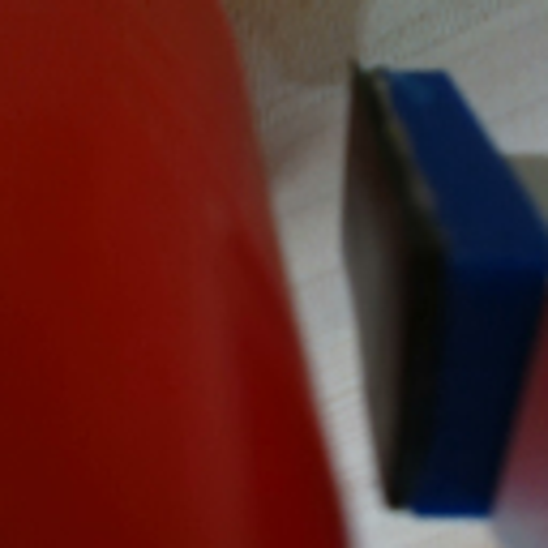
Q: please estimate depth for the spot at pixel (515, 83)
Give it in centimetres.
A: 8.6 cm
